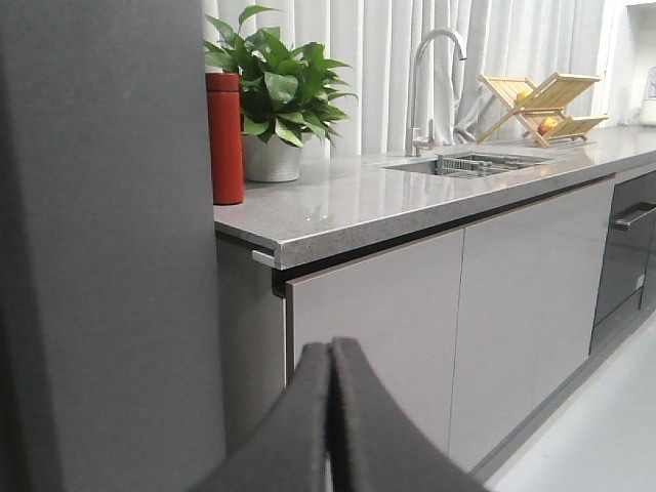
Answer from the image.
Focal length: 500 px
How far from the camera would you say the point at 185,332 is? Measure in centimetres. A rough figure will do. It's roughly 59 centimetres from the lens.
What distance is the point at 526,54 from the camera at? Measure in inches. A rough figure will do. I'd estimate 92 inches.
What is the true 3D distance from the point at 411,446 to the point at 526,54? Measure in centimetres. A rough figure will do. It comes to 259 centimetres.
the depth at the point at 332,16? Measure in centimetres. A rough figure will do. That's 151 centimetres.
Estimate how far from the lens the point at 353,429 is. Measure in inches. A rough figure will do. The camera is 3 inches from the point at 353,429.
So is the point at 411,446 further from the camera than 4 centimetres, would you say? Yes
